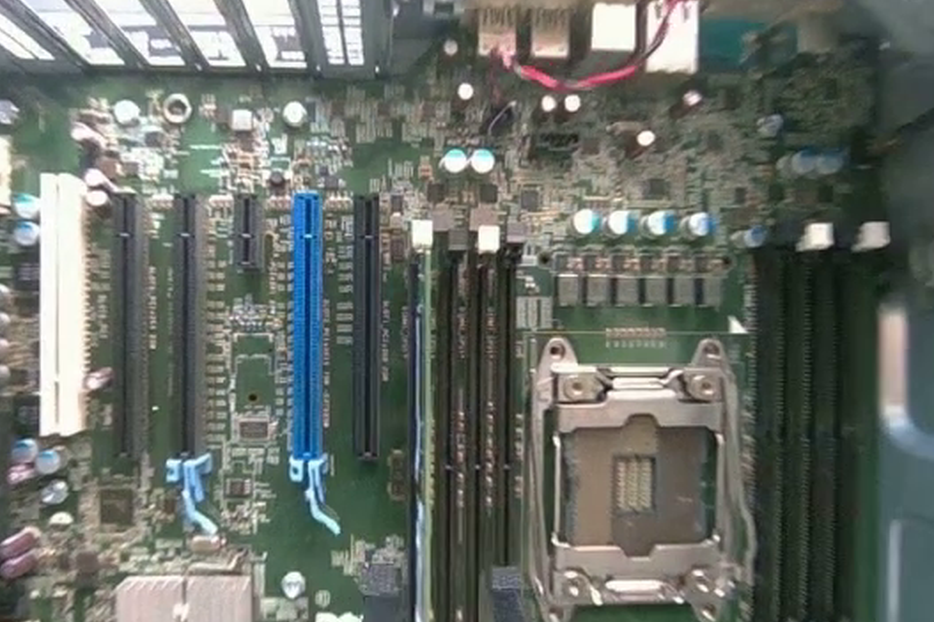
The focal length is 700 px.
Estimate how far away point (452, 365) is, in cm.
24.5
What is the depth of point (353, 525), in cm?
24.7
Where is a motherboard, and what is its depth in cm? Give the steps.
Pixel: (339, 346)
Endpoints: (15, 415), (875, 368)
Span in pixels = √((875 - 15)² + (415 - 368)²) = 861 px
True span ≈ 30.8 cm
Depth = focal length × true span / span in pixels = 700 × 30.8 / 861 = 25.0 cm
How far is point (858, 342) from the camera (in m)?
0.254
